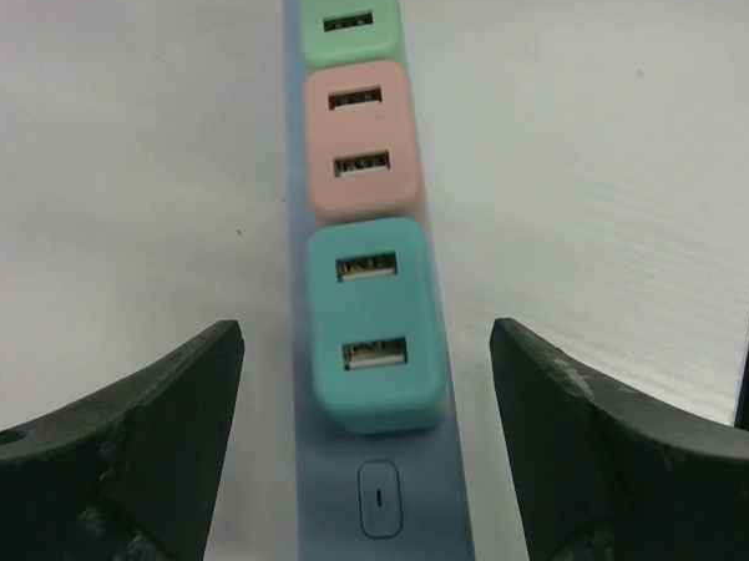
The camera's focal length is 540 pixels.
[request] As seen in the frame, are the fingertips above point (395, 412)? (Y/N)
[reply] Y
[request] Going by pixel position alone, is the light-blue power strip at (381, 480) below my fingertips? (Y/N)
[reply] Y
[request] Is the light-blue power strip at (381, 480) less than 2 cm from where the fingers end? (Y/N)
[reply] N
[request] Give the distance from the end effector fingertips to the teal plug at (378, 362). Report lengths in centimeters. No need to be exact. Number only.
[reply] 5
